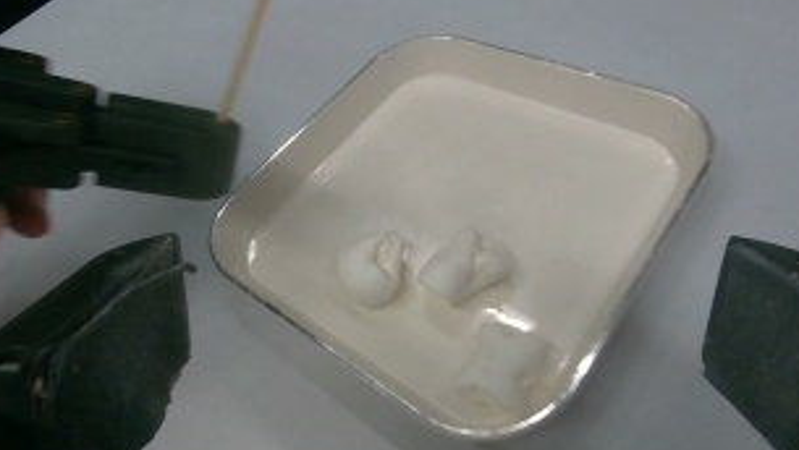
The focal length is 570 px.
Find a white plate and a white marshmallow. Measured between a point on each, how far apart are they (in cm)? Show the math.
White plate: pixel (478, 137), depth ≈ 24.4 cm
White marshmallow: pixel (370, 262), depth ≈ 20.1 cm
Difference in the image plane ≈ 6.8 cm
Depth difference = 24.4 - 20.1 = 4.3 cm
Total distance = sqrt(difference in the image plane^2 + depth difference^2) = sqrt(6.8^2 + 4.3^2) = 8.0 cm
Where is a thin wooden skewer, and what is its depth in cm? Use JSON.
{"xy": [255, 22], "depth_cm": 35.0}
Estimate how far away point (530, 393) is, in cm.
17.0
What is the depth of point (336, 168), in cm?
25.3
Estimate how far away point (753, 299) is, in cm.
8.1
